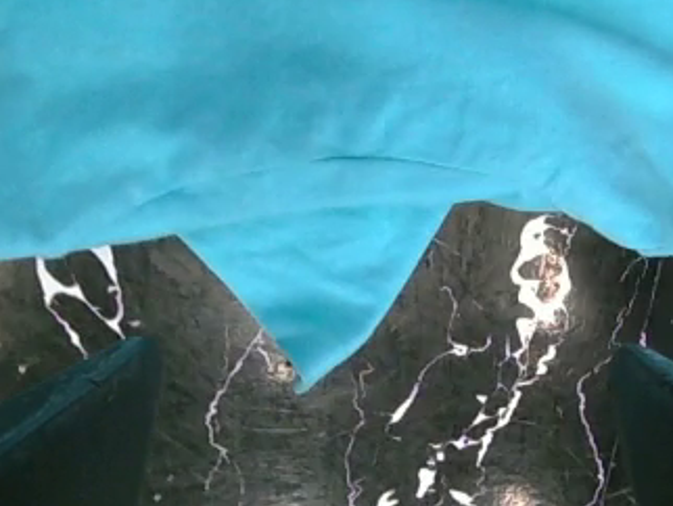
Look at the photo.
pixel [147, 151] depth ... 0.247m
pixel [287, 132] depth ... 0.257m
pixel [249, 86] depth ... 0.250m
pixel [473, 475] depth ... 0.333m
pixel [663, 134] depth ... 0.289m
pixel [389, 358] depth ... 0.303m
